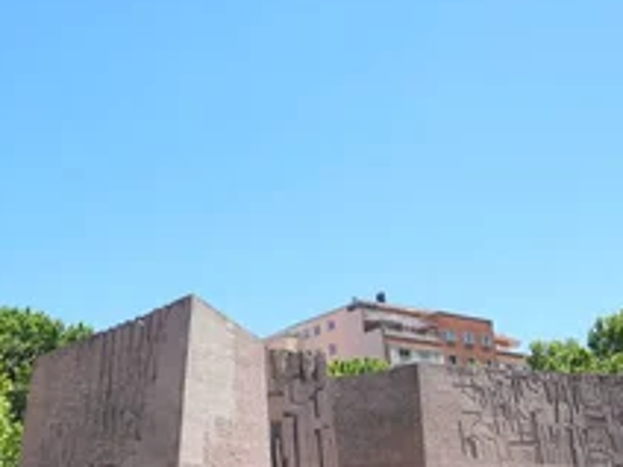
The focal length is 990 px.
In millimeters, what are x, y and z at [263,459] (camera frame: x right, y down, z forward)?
(-850, 3862, 16857)

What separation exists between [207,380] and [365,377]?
8671mm

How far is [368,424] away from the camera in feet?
76.6

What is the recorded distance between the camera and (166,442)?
15.1 meters

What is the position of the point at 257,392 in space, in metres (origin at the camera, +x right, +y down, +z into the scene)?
(-0.97, 2.76, 17.19)

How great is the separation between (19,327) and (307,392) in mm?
19611

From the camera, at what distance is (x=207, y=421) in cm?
1566

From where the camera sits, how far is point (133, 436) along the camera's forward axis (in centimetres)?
1593

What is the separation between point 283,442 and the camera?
1893cm

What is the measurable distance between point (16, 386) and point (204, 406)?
2031 cm

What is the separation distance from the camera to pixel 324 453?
1947cm

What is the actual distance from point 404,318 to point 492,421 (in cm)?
3963

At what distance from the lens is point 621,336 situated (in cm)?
4382

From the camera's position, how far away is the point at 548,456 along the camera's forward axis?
79.1 ft

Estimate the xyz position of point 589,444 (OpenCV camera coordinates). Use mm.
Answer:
(6224, 4960, 24639)

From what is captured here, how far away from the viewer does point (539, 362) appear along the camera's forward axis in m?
42.6
